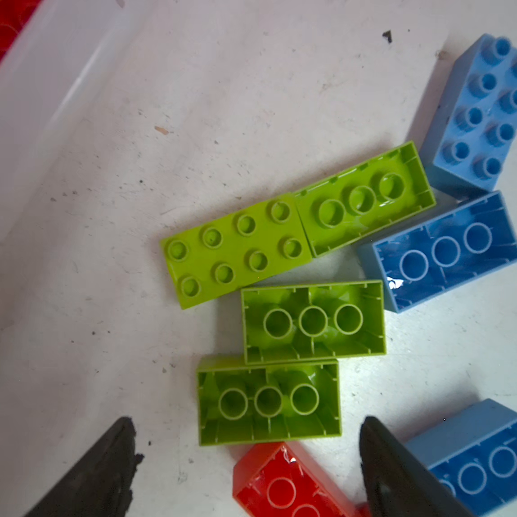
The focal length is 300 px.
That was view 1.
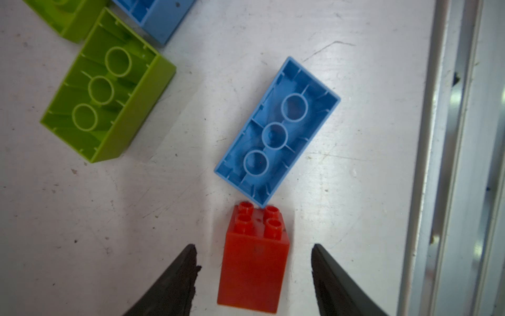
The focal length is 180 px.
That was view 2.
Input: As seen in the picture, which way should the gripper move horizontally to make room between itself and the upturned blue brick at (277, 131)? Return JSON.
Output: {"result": "left"}
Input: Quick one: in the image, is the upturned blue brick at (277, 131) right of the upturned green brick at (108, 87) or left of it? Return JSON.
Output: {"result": "right"}
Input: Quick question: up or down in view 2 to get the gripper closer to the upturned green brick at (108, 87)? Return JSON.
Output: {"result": "up"}
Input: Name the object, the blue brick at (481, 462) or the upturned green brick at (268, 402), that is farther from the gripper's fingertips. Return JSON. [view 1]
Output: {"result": "blue brick"}
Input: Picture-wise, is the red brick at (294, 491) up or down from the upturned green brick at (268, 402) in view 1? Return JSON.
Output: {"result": "down"}
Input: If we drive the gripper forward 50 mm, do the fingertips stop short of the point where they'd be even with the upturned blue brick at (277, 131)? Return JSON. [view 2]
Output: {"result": false}
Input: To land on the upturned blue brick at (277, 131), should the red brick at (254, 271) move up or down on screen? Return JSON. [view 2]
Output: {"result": "up"}
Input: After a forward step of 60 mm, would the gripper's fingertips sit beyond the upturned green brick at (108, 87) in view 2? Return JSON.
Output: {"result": true}
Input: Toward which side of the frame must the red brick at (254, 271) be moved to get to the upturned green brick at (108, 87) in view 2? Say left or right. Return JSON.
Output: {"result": "left"}
